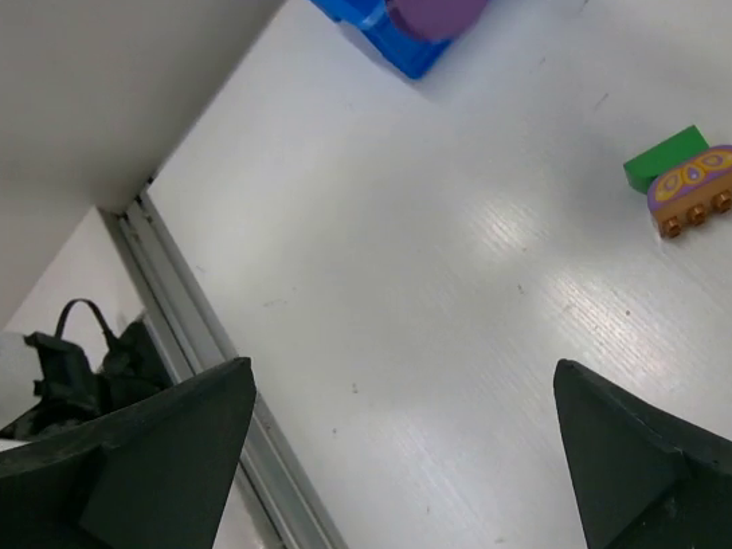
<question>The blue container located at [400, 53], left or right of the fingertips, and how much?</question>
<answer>left 1.5 centimetres</answer>
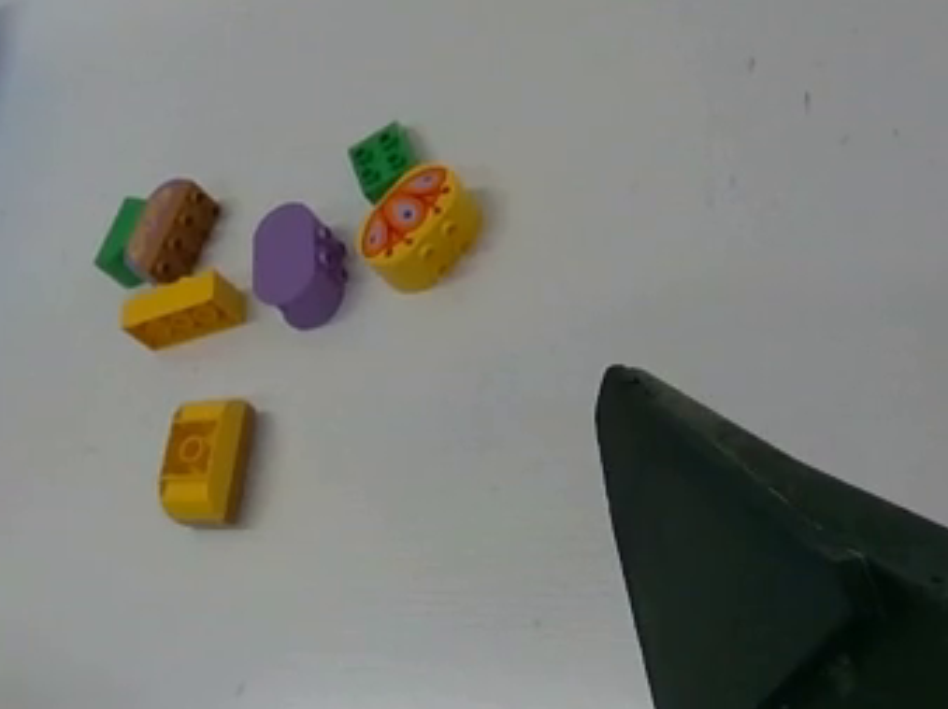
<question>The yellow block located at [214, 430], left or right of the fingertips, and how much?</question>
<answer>left 5.0 centimetres</answer>
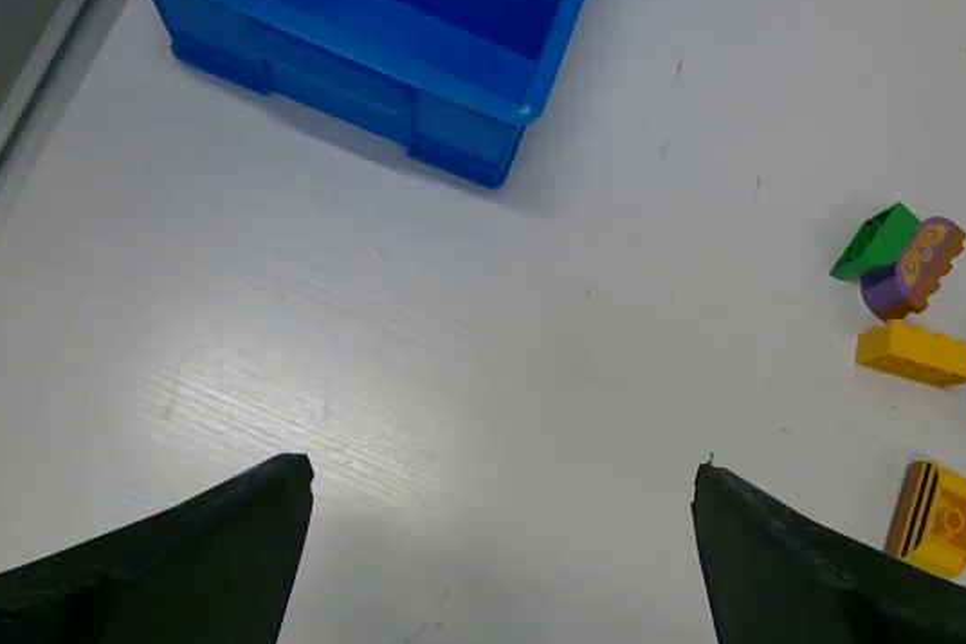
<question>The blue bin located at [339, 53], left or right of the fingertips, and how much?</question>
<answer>left 7.7 centimetres</answer>
